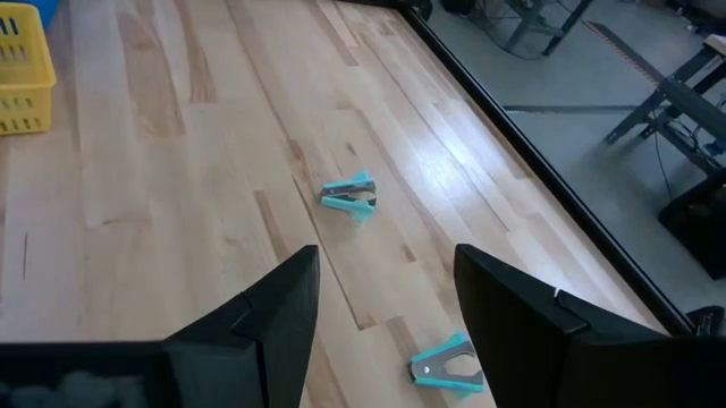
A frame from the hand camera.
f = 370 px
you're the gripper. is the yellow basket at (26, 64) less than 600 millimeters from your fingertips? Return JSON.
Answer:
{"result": true}
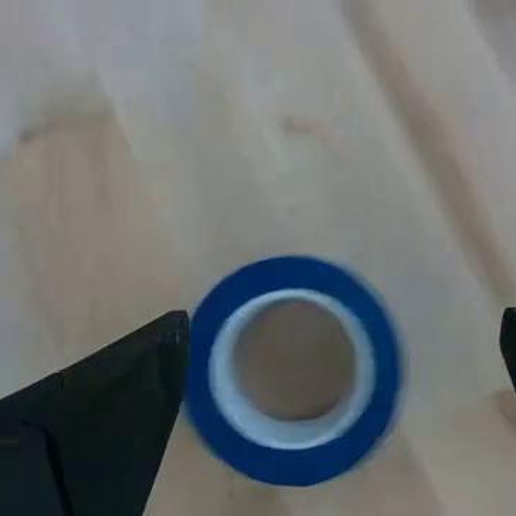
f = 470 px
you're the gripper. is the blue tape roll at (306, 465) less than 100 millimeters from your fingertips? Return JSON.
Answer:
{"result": true}
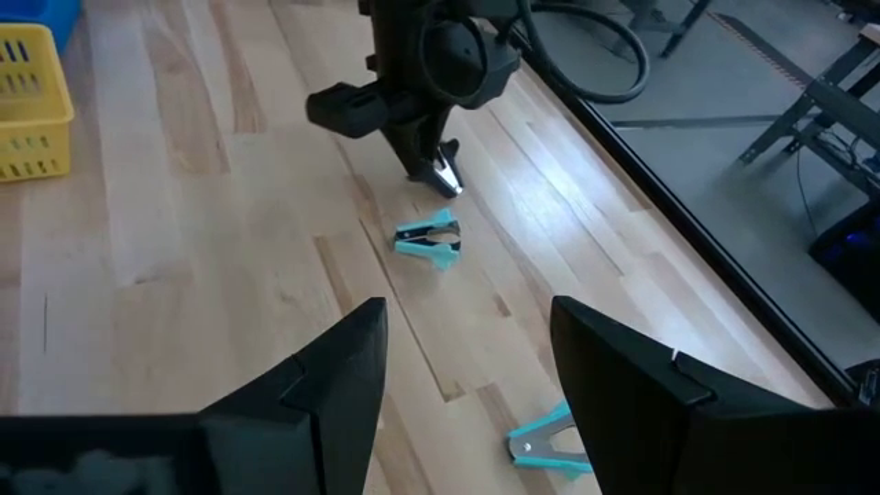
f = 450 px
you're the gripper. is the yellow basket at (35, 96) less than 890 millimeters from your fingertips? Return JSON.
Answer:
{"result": true}
